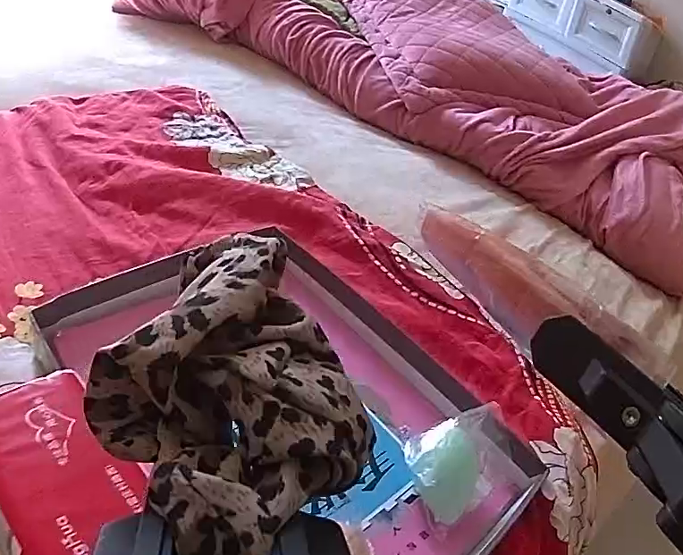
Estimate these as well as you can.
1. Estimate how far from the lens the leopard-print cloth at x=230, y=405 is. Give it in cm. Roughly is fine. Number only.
10
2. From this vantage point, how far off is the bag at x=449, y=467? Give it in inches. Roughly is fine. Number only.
12
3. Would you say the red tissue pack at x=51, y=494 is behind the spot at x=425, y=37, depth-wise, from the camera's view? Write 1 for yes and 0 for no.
0
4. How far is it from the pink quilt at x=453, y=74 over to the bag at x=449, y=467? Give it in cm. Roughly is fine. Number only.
66
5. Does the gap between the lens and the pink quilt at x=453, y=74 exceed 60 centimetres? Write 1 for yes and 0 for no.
1
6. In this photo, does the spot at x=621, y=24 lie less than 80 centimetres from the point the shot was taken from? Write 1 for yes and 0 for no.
0
